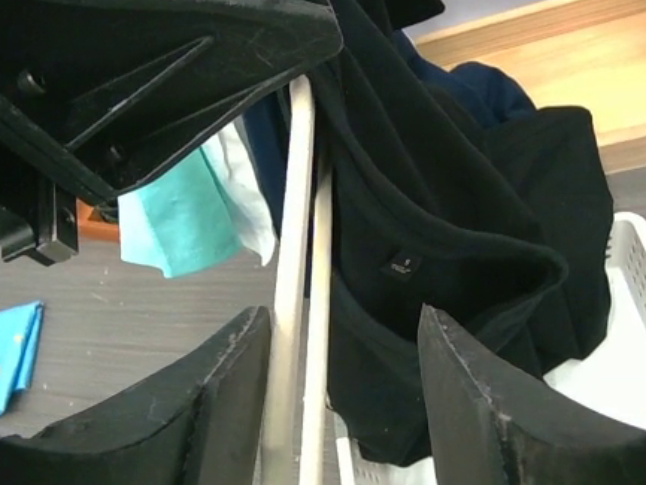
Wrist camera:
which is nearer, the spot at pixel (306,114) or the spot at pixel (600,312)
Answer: the spot at pixel (306,114)
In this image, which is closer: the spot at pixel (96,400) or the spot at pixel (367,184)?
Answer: the spot at pixel (367,184)
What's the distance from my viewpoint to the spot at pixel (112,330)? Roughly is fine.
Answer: around 0.76 m
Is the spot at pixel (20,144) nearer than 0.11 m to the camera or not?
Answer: no
